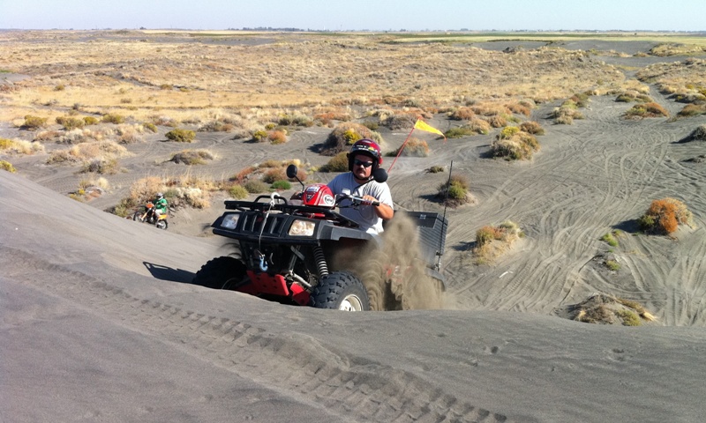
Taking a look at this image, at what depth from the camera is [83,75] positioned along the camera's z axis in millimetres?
59906

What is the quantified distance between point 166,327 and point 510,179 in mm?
15912

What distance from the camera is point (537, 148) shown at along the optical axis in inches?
912

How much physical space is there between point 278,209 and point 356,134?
19513mm

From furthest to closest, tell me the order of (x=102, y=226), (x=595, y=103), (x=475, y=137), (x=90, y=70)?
(x=90, y=70), (x=595, y=103), (x=475, y=137), (x=102, y=226)

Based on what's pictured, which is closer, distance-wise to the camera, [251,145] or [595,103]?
[251,145]

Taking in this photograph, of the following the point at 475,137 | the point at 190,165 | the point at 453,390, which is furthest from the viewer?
the point at 475,137

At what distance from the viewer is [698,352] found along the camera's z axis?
13.4ft

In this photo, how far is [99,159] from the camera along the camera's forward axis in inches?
826

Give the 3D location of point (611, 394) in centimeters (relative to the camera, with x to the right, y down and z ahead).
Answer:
(151, 107, 336)

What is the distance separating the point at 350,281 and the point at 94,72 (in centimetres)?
6461

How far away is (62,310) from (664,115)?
3340 centimetres

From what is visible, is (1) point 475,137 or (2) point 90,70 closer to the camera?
(1) point 475,137

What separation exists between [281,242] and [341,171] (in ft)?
51.7

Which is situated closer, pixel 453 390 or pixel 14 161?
pixel 453 390

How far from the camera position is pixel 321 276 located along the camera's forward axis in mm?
5465

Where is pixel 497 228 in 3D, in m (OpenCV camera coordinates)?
(3.29, 0.39, 13.04)

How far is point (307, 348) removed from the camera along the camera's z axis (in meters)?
3.78

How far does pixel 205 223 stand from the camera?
14.8 metres

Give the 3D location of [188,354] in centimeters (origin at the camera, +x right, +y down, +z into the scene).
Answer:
(-106, 92, 369)

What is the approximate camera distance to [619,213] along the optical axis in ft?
47.0

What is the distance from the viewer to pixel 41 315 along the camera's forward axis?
13.9ft

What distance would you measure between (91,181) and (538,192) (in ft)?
46.0
